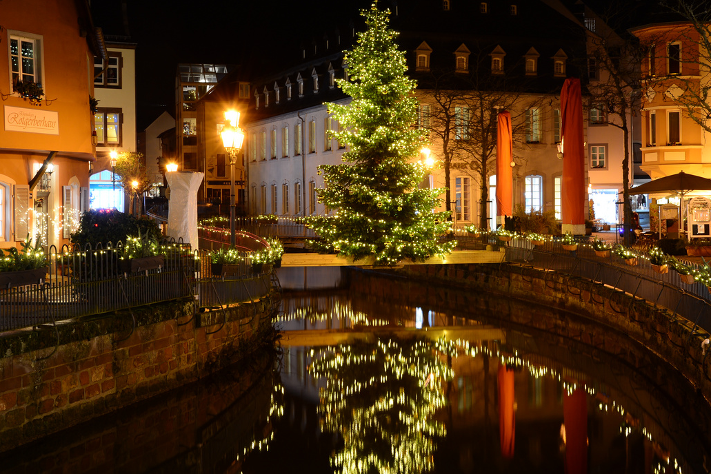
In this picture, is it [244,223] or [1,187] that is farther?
[244,223]

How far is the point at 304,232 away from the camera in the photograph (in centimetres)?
3787

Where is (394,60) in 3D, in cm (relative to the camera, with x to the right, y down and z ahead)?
(119, -546, 2731)

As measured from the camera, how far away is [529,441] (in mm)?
14267

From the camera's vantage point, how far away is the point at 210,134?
67.7 meters

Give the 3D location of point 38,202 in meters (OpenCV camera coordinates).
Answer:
(-7.91, -0.85, 21.81)

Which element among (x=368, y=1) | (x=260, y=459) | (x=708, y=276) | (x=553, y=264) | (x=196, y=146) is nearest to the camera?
(x=260, y=459)

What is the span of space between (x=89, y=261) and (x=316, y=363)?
761cm

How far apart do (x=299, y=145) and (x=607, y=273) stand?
33758 millimetres

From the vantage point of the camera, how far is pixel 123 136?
36184 millimetres

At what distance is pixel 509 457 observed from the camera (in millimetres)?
13454

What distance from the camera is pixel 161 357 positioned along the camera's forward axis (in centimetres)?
1590

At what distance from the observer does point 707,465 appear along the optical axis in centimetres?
1222

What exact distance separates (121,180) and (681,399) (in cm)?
4312

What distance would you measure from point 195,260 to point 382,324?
1078 cm

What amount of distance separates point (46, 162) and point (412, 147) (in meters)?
11.4

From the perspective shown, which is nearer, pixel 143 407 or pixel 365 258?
pixel 143 407

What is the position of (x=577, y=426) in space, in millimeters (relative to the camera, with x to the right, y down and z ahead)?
(3679, 3135, 15003)

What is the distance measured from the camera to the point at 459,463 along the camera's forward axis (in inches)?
519

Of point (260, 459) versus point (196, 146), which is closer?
point (260, 459)

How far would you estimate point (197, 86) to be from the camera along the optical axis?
71.9 meters

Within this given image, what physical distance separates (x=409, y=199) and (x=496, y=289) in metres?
4.41

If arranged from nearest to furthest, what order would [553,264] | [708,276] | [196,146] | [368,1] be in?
[708,276], [553,264], [368,1], [196,146]
